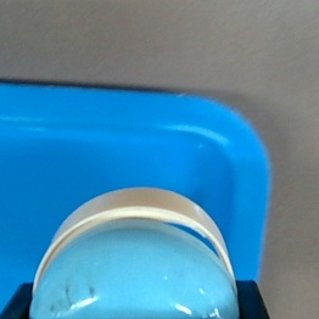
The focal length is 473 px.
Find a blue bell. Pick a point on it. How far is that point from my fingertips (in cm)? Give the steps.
Where the fingertips would meet: pixel (137, 301), depth ≈ 16.4 cm
Blue bell: pixel (135, 317), depth ≈ 11.5 cm
Forward = object depth - fingertip depth = 11.5 - 16.4 = -4.9 cm
Right of the fingertips ≈ 0.3 cm
Down from the fingertips ≈ -1.4 cm
Total distance = sqrt(forward^2 + right^2 + down^2) = sqrt((-4.9)^2 + 0.3^2 + (-1.4)^2) = 5.1 cm
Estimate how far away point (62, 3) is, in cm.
20.7
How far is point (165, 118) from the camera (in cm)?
19.0
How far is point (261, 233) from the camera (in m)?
0.201
